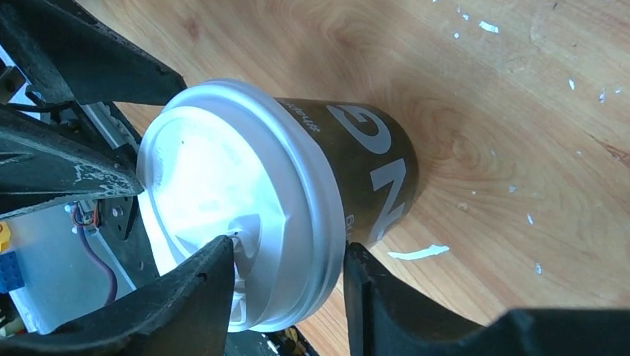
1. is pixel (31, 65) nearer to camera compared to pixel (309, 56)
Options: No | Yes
Yes
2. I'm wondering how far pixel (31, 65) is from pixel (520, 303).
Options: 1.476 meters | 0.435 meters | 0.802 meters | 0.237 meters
0.237 meters
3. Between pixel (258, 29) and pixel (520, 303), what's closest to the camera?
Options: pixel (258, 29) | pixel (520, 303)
pixel (520, 303)
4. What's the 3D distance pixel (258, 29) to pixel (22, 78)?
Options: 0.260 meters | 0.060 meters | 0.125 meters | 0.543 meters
0.125 meters
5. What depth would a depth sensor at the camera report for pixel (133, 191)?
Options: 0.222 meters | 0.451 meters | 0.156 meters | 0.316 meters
0.156 meters
